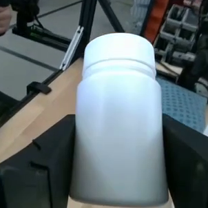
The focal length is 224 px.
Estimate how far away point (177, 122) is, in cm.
9.2
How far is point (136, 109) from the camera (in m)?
0.088
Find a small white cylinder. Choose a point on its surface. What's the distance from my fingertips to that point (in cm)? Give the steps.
Where the fingertips would meet: pixel (114, 122), depth ~ 10.9 cm
Small white cylinder: pixel (119, 122), depth ~ 8.6 cm
Ahead = object depth - fingertip depth = 8.6 - 10.9 = -2.3 cm
Right of the fingertips ~ 0.0 cm
Down from the fingertips ~ -0.4 cm
Straight-line distance = sqrt(ahead**2 + right**2 + down**2) = sqrt((-2.3)**2 + 0.0**2 + (-0.4)**2) = 2.3 cm
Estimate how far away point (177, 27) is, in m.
2.070
